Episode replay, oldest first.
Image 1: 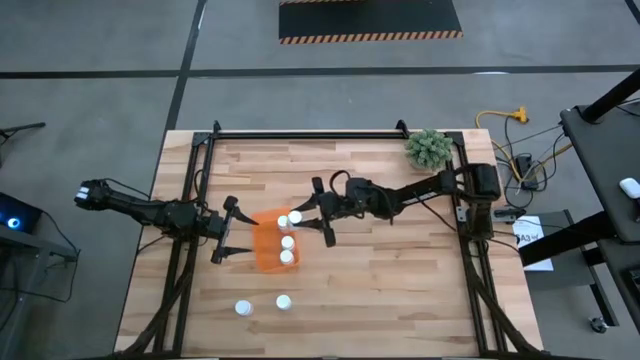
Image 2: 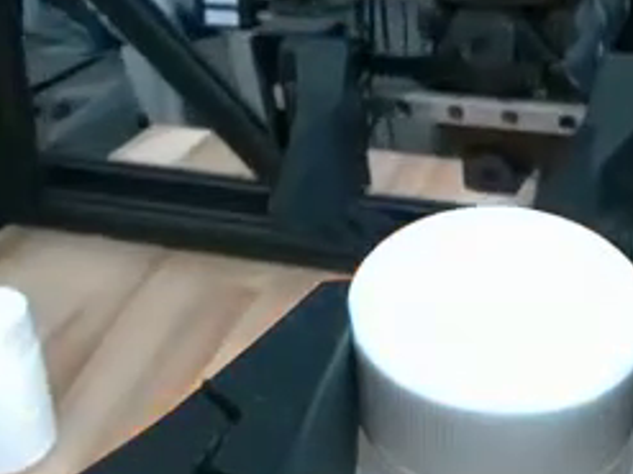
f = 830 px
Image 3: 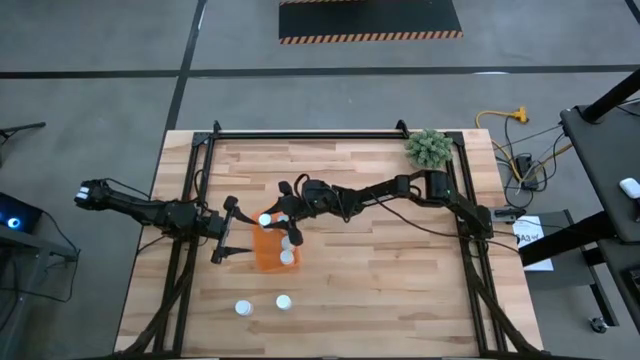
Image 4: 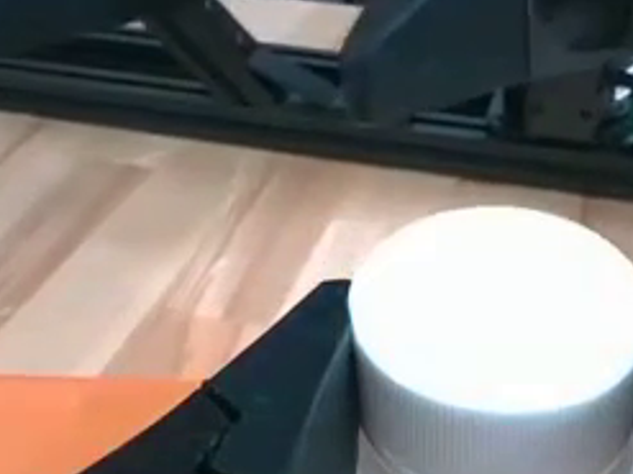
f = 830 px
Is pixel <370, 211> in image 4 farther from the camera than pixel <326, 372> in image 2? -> yes
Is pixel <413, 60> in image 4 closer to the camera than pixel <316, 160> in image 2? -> yes
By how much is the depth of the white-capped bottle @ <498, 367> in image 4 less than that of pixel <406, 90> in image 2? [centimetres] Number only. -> 20.6
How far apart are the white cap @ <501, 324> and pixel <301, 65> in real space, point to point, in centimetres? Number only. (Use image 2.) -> 20.9
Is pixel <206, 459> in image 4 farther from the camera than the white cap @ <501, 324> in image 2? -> no
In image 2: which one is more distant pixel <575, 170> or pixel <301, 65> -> pixel <301, 65>
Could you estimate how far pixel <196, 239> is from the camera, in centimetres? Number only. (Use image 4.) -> 33.7
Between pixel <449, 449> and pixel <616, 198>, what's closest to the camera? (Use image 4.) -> pixel <449, 449>
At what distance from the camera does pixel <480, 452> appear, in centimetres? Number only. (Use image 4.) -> 9.0
